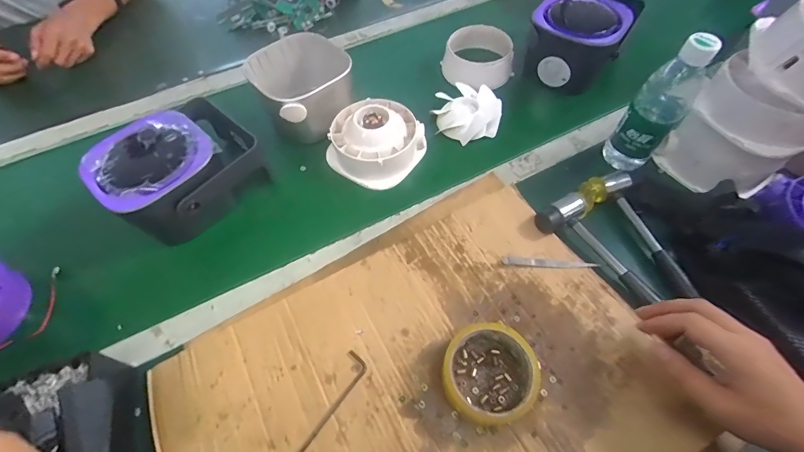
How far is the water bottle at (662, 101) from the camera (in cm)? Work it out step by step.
Opposite edges: (716, 35), (611, 166)
Physical size parallel to the image plane ≈ 21.9 cm
Size in the image = √((716 - 611)² + (166 - 35)²) = 168 px
Focal length ≈ 360 px
Distance = focal length · physical size / size in the image = 360 · 21.9 / 168 = 46.9 cm
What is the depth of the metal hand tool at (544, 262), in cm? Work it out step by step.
Opposite edges: (501, 260), (598, 267)
Physical size parallel to the image plane ≈ 12.1 cm
Size in the image = √((598 - 501)² + (267 - 260)²) = 97 px
Distance = focal length · physical size / size in the image = 360 · 12.1 / 97 = 44.9 cm
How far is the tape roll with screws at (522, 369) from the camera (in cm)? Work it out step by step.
Opposite edges: (490, 322), (490, 425)
Physical size parallel to the image plane ≈ 10.5 cm
Size in the image = 425 - 322 = 103 px
Distance = focal length · physical size / size in the image = 360 · 10.5 / 103 = 36.7 cm
